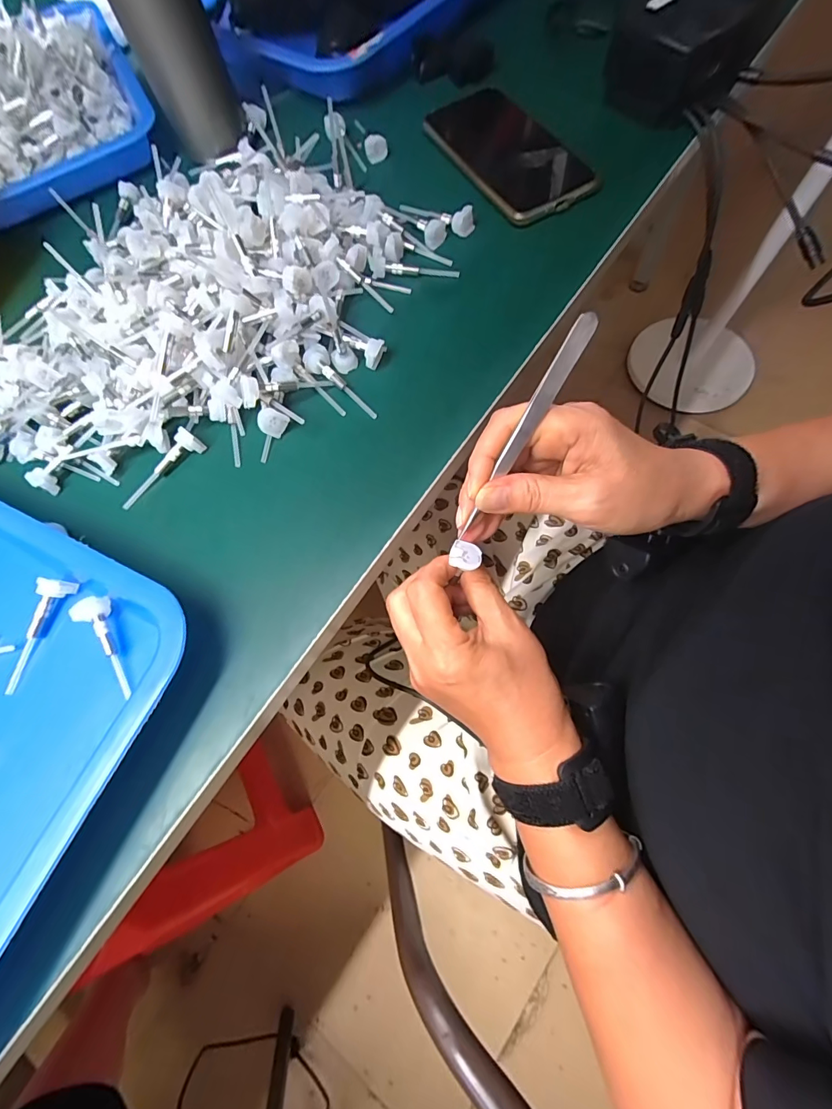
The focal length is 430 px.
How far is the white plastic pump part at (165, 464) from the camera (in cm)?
28.5
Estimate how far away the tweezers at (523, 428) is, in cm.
22.5
